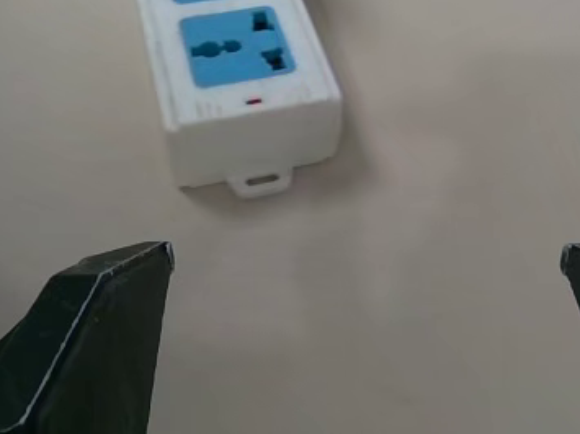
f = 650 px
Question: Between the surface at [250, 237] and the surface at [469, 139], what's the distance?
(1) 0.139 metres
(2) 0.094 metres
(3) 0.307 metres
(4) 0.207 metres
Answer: 2

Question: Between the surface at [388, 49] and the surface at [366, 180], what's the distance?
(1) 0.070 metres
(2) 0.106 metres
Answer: 1

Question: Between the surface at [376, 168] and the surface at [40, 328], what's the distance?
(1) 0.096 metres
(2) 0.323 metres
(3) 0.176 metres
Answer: 3

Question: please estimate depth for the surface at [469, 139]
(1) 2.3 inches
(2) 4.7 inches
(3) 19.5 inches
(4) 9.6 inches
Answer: 4

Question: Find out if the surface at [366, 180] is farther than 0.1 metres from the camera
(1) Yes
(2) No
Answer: 1

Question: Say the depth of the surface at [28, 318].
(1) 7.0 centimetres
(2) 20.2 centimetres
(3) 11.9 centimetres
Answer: 1

